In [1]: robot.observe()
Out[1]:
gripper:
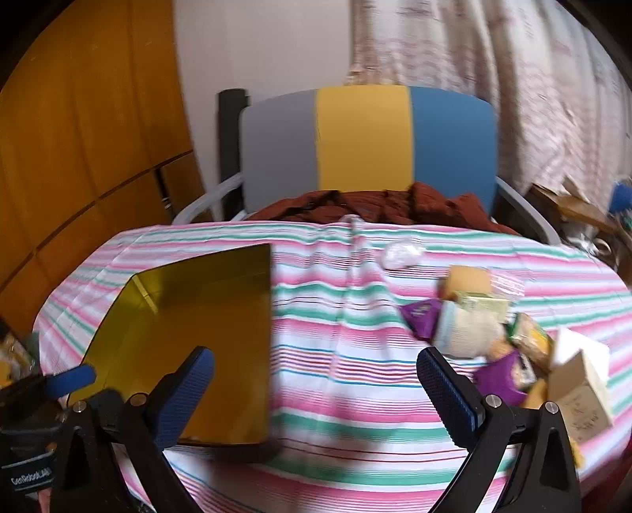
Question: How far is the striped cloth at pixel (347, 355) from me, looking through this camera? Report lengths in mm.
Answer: 249mm

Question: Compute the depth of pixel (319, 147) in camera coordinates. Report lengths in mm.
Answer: 876mm

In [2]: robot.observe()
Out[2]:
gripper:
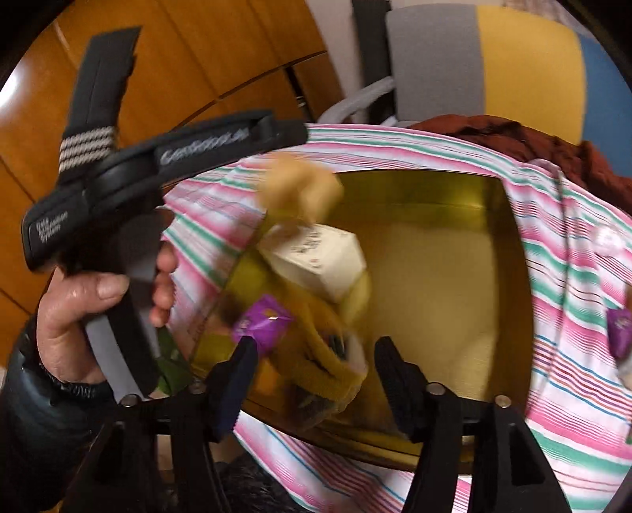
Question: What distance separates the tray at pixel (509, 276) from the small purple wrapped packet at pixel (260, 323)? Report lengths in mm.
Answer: 237mm

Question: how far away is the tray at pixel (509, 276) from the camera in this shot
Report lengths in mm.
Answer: 170mm

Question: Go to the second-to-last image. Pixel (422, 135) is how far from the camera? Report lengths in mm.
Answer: 742mm

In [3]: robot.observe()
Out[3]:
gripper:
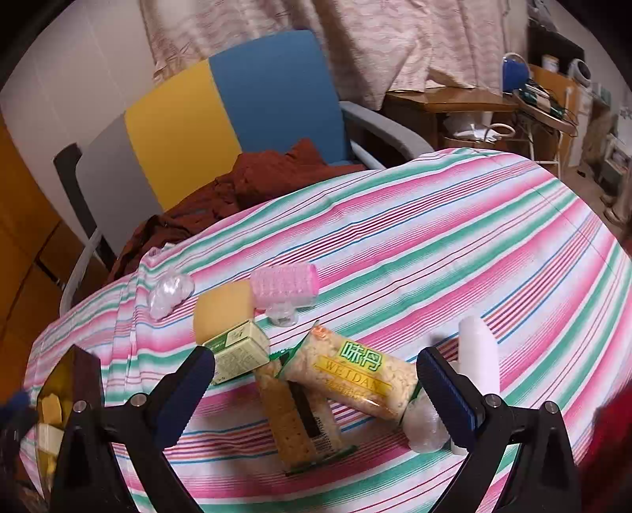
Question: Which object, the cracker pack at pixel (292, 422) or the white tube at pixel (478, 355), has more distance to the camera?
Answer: the cracker pack

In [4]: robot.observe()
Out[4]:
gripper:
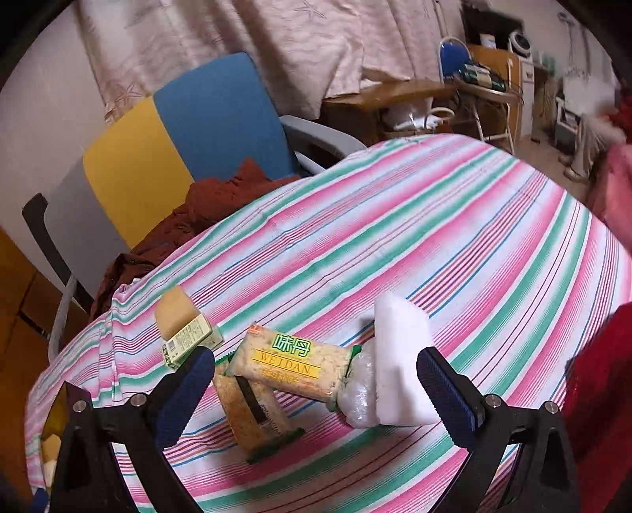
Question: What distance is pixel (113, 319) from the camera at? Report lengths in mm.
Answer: 299mm

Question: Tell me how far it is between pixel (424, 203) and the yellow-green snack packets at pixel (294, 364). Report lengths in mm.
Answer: 258mm

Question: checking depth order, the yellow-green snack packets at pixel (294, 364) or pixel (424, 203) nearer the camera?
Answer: the yellow-green snack packets at pixel (294, 364)

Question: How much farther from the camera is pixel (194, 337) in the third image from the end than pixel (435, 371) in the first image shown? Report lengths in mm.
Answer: 198mm

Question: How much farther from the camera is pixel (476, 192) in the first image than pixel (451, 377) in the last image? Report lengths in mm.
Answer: 693mm

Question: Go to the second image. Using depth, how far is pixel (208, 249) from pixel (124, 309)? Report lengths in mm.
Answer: 307mm

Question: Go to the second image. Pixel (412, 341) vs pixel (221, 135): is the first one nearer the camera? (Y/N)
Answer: N

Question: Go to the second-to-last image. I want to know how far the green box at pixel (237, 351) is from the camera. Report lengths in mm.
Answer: 186mm

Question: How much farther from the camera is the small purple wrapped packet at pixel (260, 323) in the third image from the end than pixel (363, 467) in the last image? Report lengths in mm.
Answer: 77mm

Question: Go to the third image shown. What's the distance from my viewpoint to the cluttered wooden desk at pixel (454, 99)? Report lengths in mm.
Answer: 538mm

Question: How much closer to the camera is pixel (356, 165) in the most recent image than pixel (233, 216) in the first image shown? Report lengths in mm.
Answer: 863mm

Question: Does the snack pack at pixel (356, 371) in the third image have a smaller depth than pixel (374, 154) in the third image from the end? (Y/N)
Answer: Y

